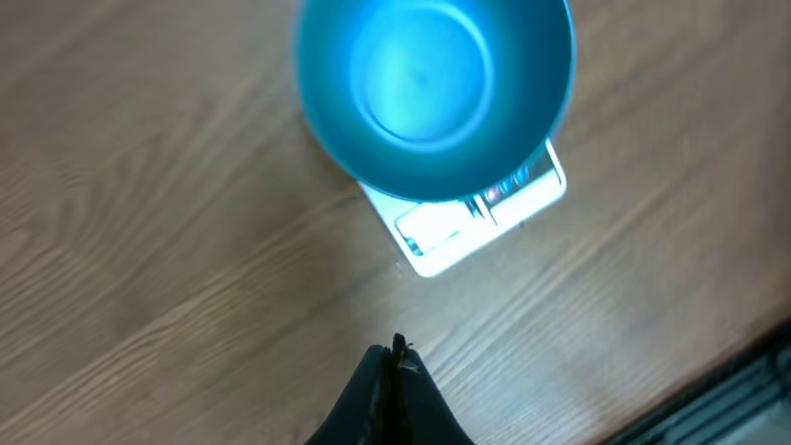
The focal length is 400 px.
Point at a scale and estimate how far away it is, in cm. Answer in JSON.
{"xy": [440, 230], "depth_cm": 34.4}
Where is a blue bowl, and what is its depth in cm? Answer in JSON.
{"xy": [435, 78], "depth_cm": 30.5}
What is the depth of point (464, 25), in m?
0.295
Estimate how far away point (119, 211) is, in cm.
33.1
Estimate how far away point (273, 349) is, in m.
0.366
